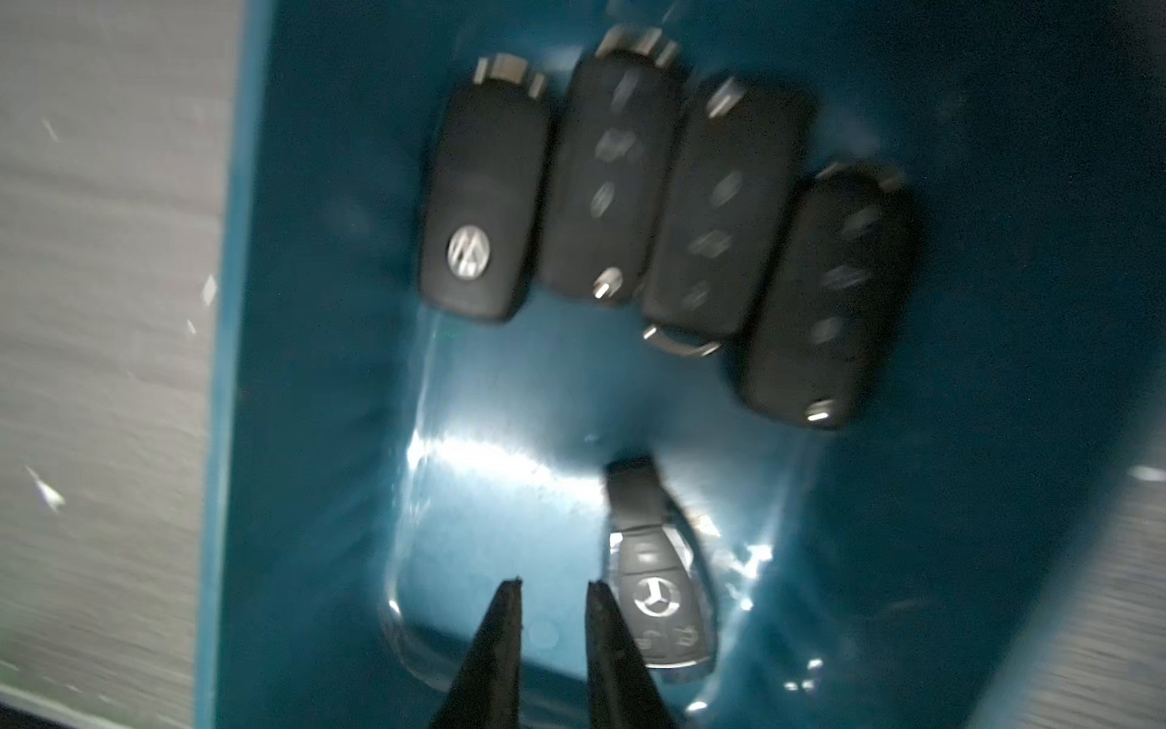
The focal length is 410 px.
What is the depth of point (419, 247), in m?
0.11
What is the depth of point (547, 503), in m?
0.14
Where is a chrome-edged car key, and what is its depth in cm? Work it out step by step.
Location: (840, 284)
Edges: (773, 274), (896, 318)
Size in the image = √((896 - 773)² + (318 - 274)²) = 131 px
Physical size ≈ 3.2 cm
Distance = focal length × physical size / size in the image = 410 × 3.2 / 131 = 10.0 cm
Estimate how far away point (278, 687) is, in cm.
11.6
